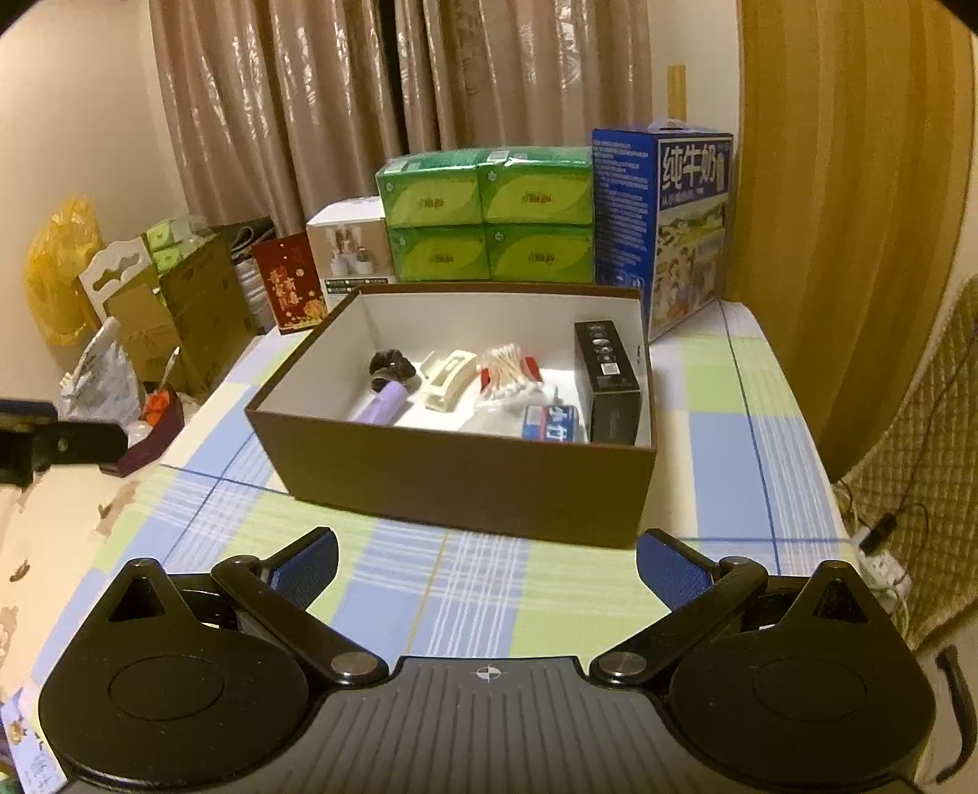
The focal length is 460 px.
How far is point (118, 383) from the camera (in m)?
0.90
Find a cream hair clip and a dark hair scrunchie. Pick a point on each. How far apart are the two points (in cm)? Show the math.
Cream hair clip: pixel (447, 379), depth ≈ 50.1 cm
Dark hair scrunchie: pixel (392, 365), depth ≈ 53.0 cm
Offset across the image ≈ 7.1 cm
Depth offset = 53.0 − 50.1 = 2.9 cm
Total distance = √(offset across the image² + depth offset²) = √(7.1² + 2.9²) = 7.7 cm
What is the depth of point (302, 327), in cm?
67.3
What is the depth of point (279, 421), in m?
0.35
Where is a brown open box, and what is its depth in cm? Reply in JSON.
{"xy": [453, 483], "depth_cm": 34.1}
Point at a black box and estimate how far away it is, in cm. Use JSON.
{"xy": [609, 382], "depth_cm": 38.8}
